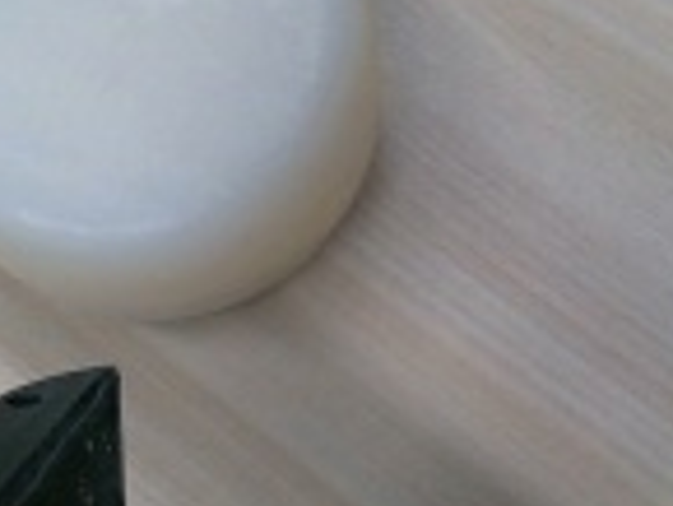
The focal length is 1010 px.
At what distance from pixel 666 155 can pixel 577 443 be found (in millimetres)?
48

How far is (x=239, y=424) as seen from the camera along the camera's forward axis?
0.151 m

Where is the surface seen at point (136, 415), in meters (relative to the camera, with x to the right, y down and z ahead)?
(-0.030, 0.025, 0.153)

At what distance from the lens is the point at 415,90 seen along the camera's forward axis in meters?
0.164

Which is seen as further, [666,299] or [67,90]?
[666,299]

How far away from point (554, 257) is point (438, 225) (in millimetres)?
19

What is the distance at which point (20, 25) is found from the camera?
13.3cm

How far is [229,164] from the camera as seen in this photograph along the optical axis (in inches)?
5.03

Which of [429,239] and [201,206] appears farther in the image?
[429,239]

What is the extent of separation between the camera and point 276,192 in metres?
0.129

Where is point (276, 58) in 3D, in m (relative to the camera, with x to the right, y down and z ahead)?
(-0.007, -0.024, 0.131)

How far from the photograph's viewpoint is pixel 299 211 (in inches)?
5.22

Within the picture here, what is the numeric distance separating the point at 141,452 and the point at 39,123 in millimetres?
52

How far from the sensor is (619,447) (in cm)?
14.6

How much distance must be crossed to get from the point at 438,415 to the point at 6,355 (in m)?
0.067

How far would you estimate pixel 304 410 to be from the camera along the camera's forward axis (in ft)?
0.495

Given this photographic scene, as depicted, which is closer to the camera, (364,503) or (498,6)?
(364,503)
